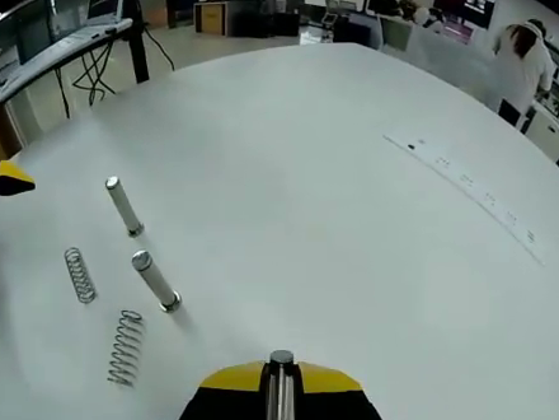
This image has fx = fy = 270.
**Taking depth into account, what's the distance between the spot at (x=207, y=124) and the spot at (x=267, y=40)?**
My estimate is 437.3 cm.

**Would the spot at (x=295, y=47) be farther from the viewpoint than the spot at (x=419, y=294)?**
Yes.

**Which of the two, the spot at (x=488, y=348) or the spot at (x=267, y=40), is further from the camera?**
The more distant is the spot at (x=267, y=40).

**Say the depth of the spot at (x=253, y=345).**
About 15.7 cm.

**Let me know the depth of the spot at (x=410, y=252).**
About 21.7 cm from the camera.

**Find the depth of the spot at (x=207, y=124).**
It's about 34.1 cm away.

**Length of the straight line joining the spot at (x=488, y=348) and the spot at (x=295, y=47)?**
Straight line: 80.1 cm.

